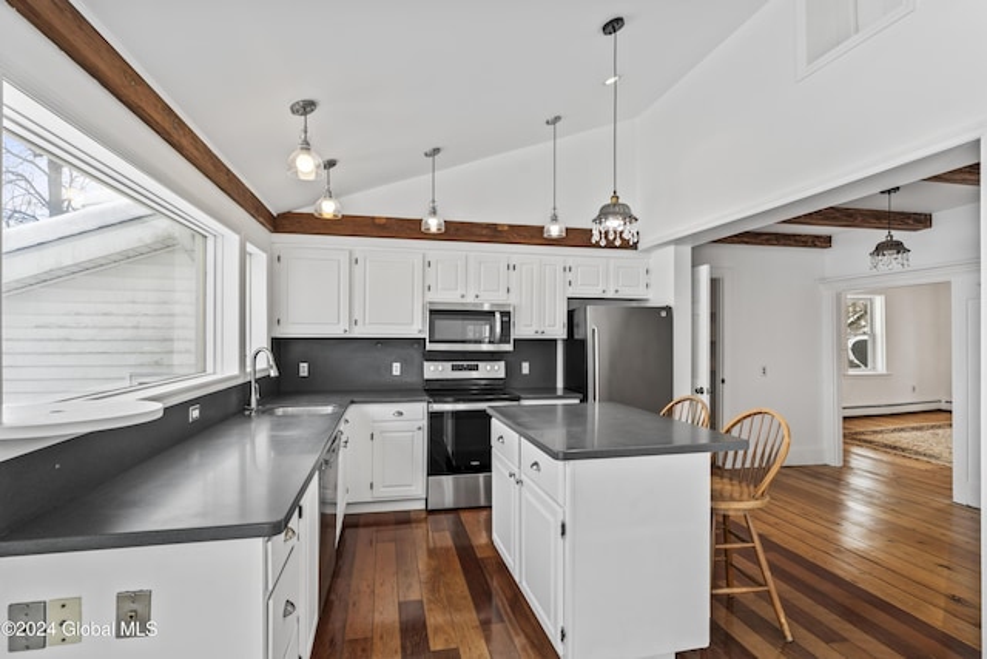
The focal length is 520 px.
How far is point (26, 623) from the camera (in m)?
1.21
